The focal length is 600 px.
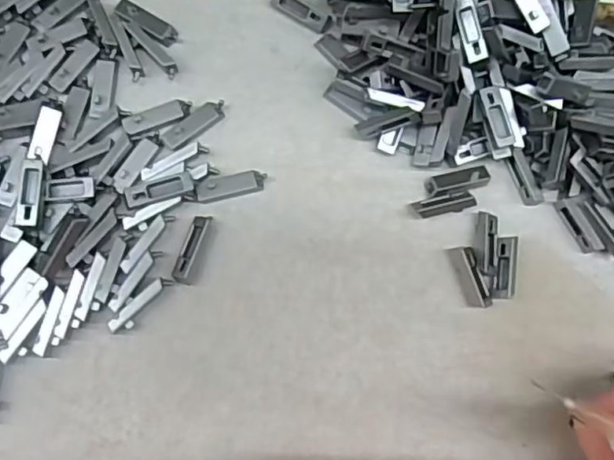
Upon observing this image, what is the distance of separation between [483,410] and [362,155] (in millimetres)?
107

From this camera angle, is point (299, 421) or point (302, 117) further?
point (302, 117)

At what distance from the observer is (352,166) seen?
23.7 centimetres

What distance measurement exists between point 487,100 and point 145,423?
0.17 m

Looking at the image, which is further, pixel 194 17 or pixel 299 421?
pixel 194 17

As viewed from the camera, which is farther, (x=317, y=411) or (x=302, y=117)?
(x=302, y=117)

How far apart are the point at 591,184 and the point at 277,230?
124 millimetres

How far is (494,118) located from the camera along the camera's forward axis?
226 millimetres

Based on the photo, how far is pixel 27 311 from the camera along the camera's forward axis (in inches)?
8.28

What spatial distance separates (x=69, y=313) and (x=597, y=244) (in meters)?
0.20

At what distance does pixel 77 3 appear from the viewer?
9.28 inches

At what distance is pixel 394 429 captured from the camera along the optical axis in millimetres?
218

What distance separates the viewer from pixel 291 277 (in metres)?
0.23

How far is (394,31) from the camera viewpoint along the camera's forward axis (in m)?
0.24

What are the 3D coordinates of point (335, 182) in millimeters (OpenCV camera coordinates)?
(11, -19, 236)

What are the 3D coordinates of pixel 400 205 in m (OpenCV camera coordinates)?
(0.037, -0.010, 0.235)

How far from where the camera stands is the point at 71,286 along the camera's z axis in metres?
0.21

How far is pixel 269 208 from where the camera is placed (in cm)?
23.2

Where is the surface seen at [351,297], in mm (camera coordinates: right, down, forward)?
(17, 25, 227)

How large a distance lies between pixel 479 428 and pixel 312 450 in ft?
0.20

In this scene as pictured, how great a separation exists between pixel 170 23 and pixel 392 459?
0.19 meters
